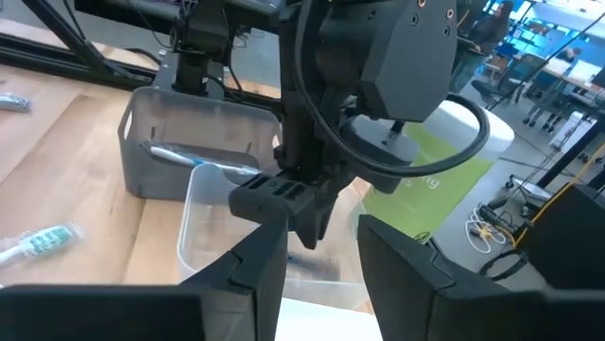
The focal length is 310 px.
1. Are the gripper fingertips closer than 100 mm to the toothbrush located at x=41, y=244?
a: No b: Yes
a
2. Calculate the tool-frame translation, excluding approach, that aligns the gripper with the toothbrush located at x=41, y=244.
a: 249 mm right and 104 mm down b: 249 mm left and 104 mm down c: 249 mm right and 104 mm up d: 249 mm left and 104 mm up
b
